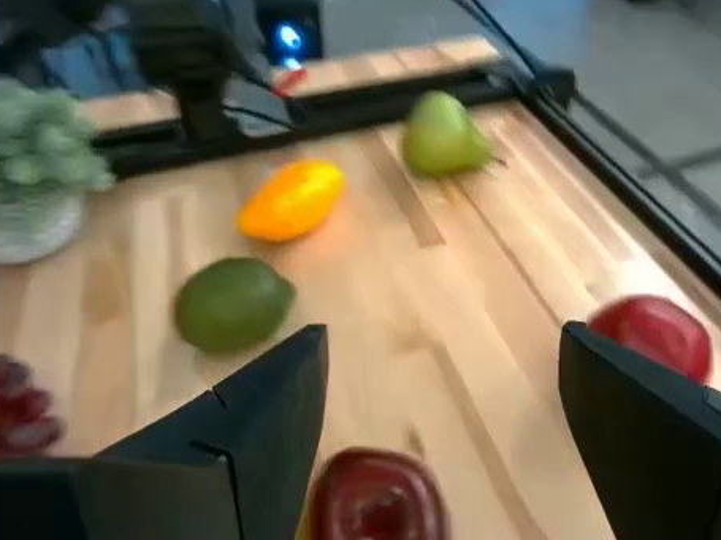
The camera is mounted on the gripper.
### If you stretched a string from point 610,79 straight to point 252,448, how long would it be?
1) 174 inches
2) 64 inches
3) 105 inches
3

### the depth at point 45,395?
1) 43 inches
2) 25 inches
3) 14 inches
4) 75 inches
3

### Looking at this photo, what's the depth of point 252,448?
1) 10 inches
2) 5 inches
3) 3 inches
3

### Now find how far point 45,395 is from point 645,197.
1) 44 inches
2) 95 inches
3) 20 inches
3

